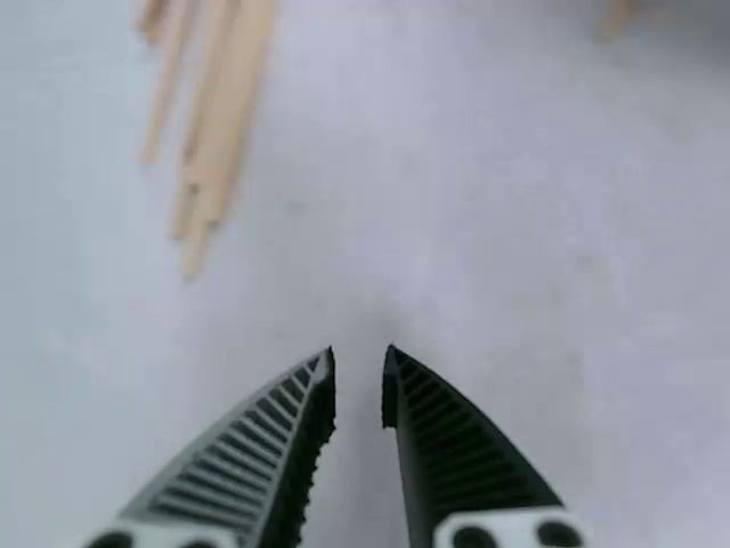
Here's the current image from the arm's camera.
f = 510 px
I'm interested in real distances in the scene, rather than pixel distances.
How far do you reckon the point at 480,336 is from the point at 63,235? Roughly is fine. 19 cm
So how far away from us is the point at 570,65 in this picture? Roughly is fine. 13 cm
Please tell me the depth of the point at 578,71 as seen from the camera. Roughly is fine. 13 cm
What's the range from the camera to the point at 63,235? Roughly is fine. 23 cm
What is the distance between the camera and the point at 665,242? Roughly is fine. 12 cm
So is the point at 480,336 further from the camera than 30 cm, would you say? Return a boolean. false
